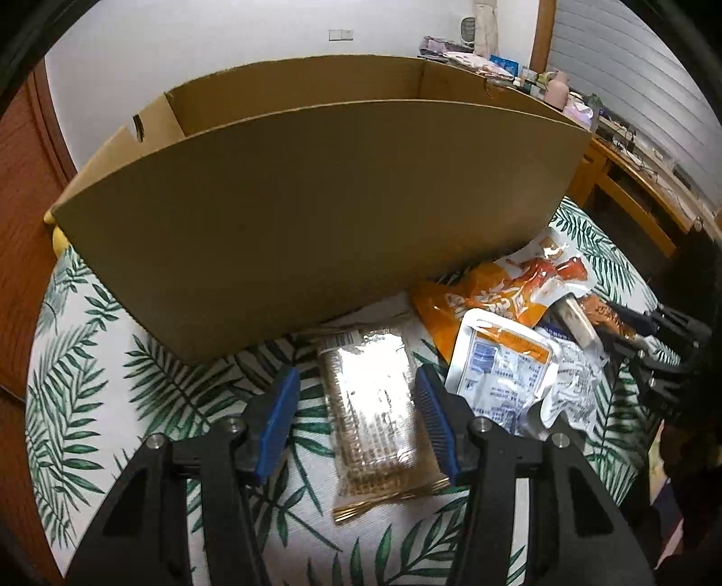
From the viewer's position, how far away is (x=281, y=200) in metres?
0.09

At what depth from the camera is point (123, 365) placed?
0.14 meters

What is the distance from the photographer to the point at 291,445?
0.409ft

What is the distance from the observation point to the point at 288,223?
0.10 metres

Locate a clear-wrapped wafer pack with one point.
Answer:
(374,405)

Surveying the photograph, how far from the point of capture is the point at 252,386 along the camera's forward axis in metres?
0.14

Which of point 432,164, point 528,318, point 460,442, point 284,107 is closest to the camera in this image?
point 460,442

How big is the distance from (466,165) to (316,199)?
0.07 metres

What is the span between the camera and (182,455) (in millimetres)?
63

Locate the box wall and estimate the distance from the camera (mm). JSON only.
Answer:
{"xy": [315, 203], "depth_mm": 94}

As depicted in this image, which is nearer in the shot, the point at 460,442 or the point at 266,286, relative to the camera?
the point at 460,442

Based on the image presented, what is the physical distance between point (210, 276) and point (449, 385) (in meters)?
0.12

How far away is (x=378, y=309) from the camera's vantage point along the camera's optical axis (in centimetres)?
17.5

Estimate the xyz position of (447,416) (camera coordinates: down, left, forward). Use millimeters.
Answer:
(38, -29, 82)

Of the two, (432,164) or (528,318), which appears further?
(528,318)

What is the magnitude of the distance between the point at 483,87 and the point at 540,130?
15.7 cm

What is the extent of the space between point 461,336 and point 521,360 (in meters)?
0.04

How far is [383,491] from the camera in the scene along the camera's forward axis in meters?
0.10

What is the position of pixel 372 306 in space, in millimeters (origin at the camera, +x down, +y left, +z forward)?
(4, -9, 175)
